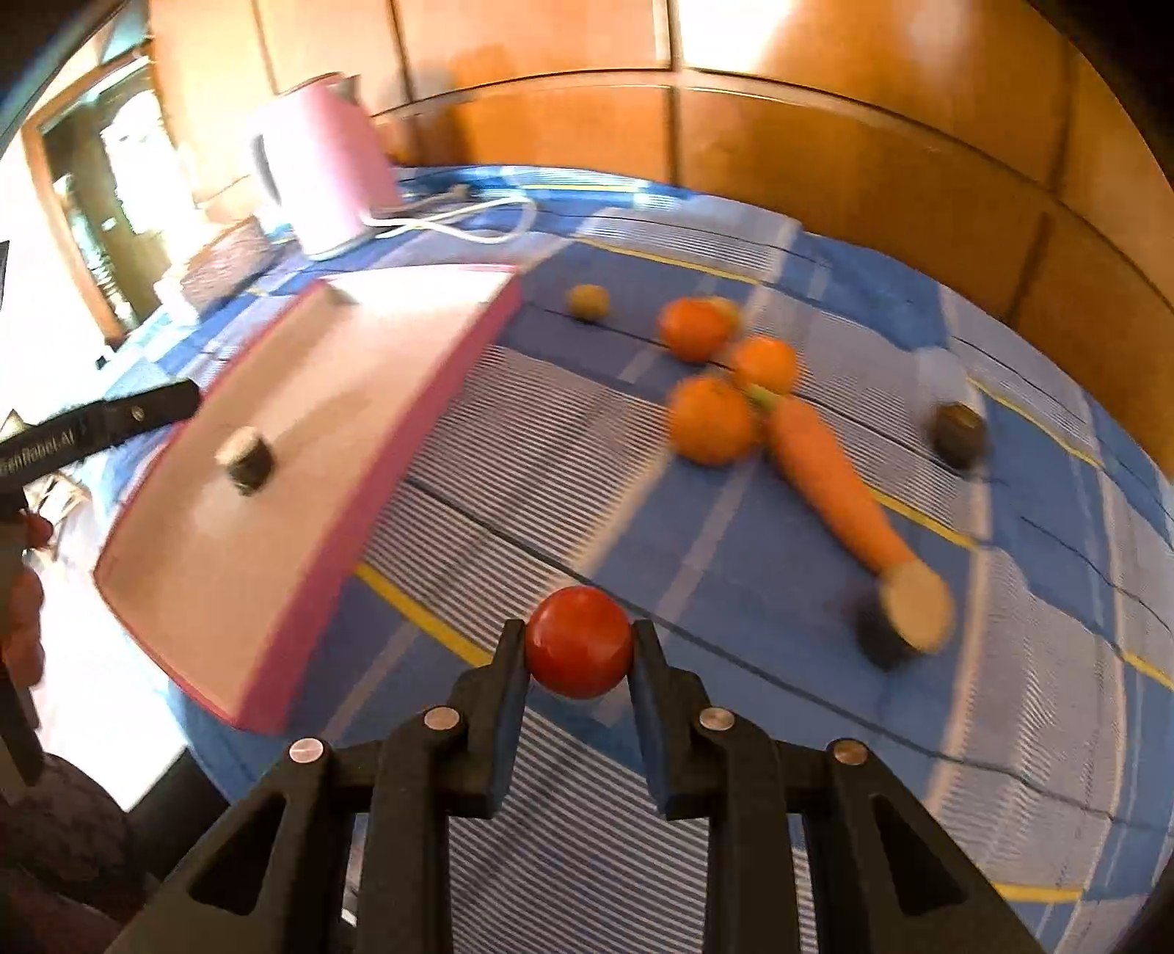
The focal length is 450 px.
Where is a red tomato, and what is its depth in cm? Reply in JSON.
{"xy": [577, 634], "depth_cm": 10.7}
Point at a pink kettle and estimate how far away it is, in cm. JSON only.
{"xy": [336, 170], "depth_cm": 34.7}
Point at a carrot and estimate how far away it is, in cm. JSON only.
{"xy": [808, 455], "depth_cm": 17.5}
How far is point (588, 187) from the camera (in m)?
0.420
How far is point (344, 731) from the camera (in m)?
0.140
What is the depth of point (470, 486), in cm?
20.1
